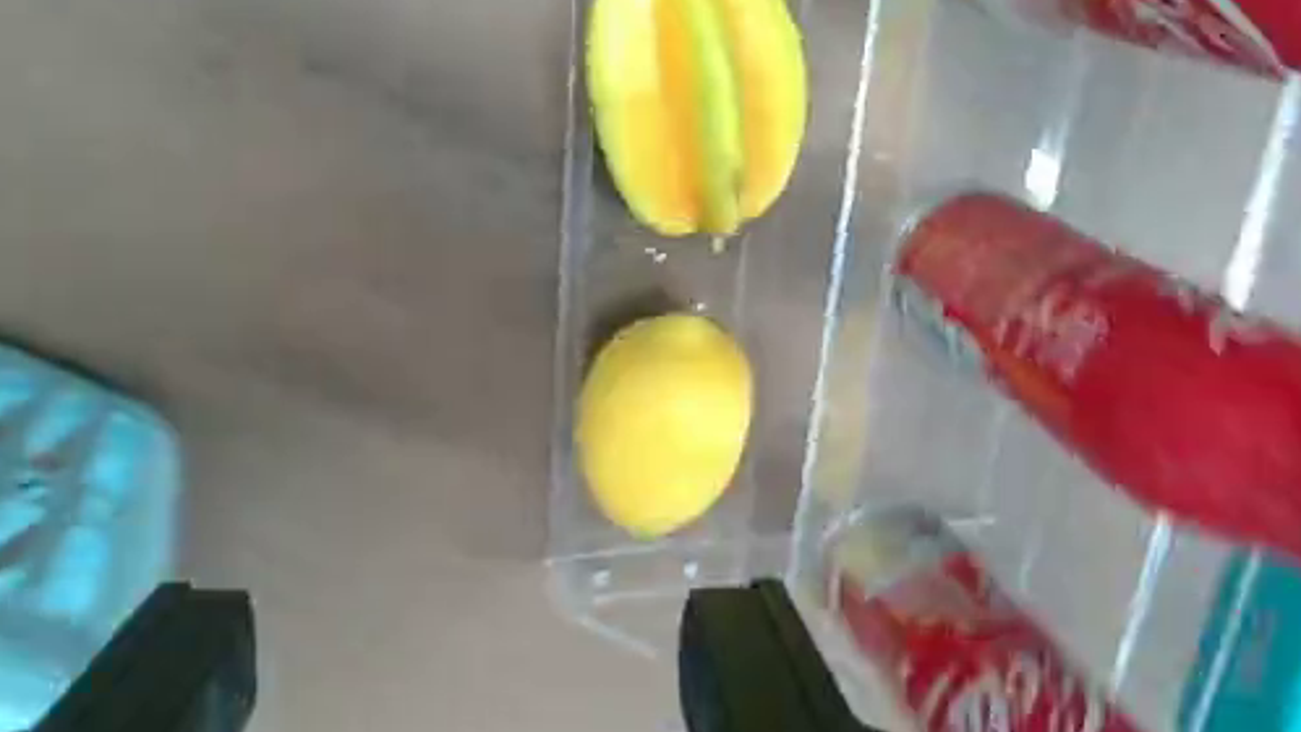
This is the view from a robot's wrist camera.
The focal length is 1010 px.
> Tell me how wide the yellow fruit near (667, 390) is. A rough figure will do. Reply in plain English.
6 centimeters, roughly.
